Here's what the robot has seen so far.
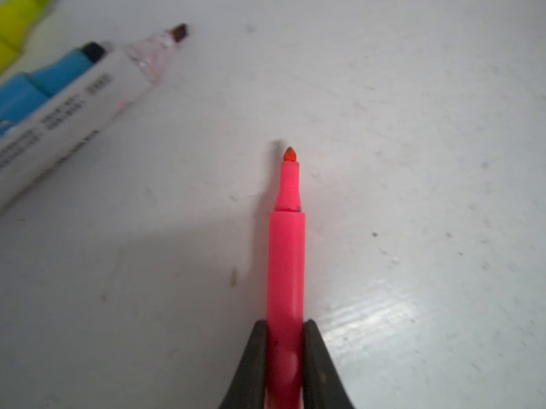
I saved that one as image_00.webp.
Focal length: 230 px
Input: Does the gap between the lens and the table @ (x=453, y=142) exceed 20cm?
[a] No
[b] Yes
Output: a
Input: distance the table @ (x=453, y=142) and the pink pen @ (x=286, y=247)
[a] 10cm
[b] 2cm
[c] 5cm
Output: a
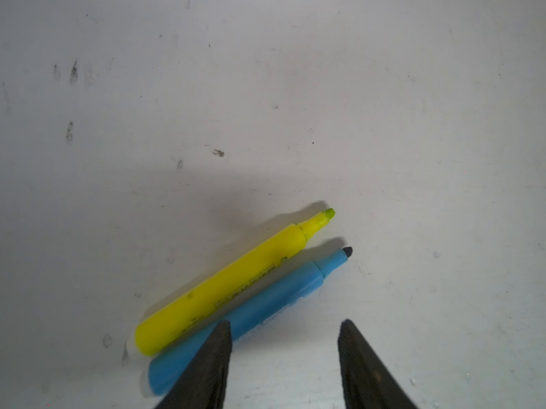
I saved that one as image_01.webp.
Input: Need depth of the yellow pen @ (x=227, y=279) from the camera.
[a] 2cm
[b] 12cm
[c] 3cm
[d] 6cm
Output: b
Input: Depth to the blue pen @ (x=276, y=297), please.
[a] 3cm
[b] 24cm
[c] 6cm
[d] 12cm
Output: d
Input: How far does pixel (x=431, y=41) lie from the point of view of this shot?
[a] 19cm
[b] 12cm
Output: a
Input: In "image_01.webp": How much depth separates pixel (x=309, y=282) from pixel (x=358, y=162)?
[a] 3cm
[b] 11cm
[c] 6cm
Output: a
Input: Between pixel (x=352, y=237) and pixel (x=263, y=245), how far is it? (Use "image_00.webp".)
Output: 4cm.
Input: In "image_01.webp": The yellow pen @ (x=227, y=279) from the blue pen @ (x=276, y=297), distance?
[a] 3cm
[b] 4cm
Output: a
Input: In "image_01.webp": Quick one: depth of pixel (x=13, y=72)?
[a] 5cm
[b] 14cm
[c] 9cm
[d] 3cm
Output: b
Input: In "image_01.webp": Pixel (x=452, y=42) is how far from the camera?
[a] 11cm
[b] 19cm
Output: b
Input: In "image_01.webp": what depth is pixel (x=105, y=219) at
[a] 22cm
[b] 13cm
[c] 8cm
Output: b
